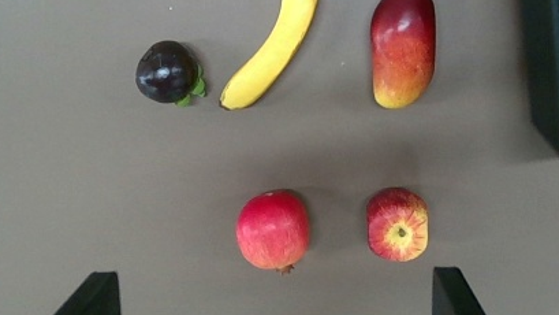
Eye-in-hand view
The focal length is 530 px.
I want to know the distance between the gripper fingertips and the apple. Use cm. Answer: 38.3 centimetres.
